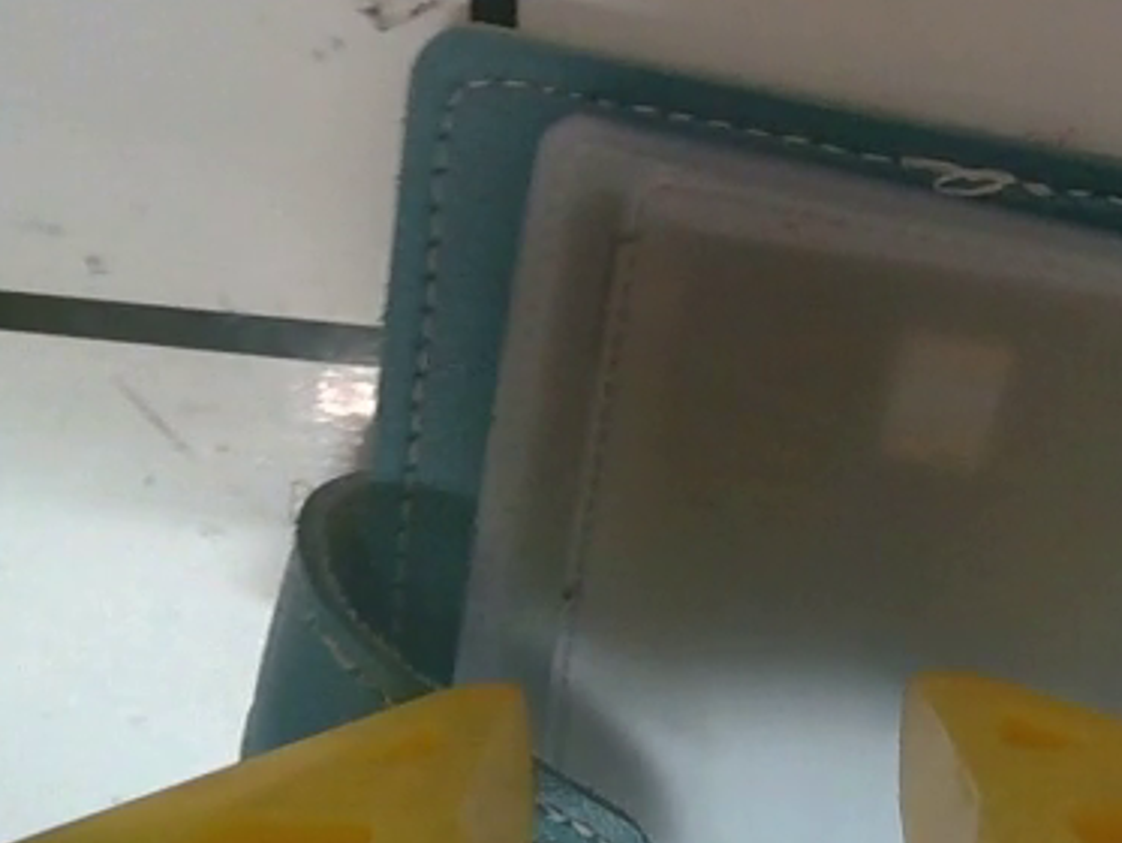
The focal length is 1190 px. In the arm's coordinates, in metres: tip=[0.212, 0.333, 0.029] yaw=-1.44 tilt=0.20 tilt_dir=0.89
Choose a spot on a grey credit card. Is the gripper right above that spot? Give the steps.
Grey credit card: pixel (930, 477)
Going straight down, the gripper lands at: (729, 667)
Error right in the image ~ 0.017 m
Error up in the image ~ 0.019 m
Image right, in the arm's axes = (cos(yaw), sin(yaw)) = (cos(-1.44), sin(-1.44)) = (0.130, -0.991)
Image up, in the arm's axes = (-sin(yaw), cos(yaw)) = (0.991, 0.130)
Move = error right * image right + error up * image up = 0.017 * (0.130, -0.991) + 0.019 * (0.991, 0.130) = (0.021, -0.014) m
Target = tip + move = (0.212, 0.333) + (0.021, -0.014) = (0.233, 0.319) m
Distance to move = sqrt(0.021**2 + (-0.014)**2) = 0.025 m
Lined up (within 0.02 m)? 0.025 >= 0.02, so no
